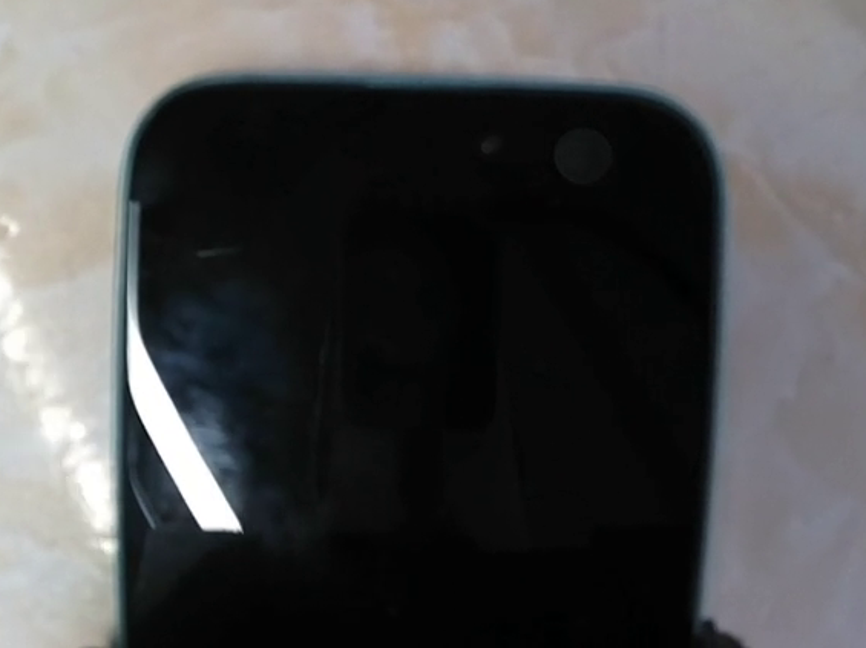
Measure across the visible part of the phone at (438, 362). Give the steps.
Physical span ≈ 7.6 cm
Edges: (118, 362), (715, 362)
Span in pixels = 715 − 118 = 597 px
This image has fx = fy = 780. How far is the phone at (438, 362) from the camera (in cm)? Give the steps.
Distance from the camera = focal length × physical span / span in pixels = 780 × 7.6 / 597 = 9.9 cm
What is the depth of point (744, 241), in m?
0.099
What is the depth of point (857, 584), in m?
0.099
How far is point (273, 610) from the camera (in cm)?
9.1
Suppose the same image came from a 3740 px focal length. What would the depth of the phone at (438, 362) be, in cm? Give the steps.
Distance from the camera = focal length × physical span / span in pixels = 3740 × 7.6 / 597 = 47.6 cm
